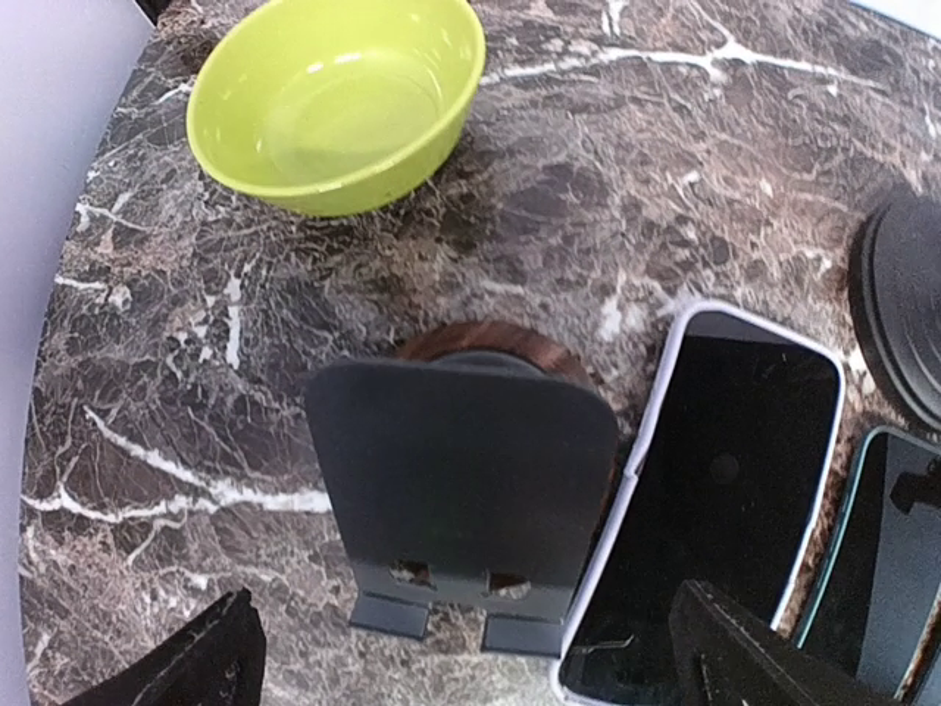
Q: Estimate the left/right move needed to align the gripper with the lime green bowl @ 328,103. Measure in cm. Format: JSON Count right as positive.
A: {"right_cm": -6.0}
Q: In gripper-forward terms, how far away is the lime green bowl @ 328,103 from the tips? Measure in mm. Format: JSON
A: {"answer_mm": 161}
